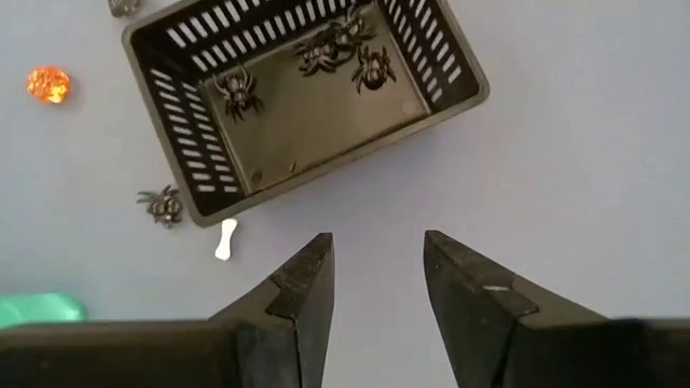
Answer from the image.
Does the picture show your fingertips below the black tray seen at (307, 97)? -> Yes.
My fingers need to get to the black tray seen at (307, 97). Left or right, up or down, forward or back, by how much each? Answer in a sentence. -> The three-part move needed to put the fingertips on the black tray is 1.3 in left, 1.4 in up and 5.3 in forward.
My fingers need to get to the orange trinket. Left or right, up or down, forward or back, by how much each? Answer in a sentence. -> The three-part move needed to put the fingertips on the orange trinket is 8.1 in left, 1.7 in up and 5.7 in forward.
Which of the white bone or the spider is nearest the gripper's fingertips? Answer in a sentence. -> When the white bone and the spider are compared by distance to the fingertips, the closer is the white bone.
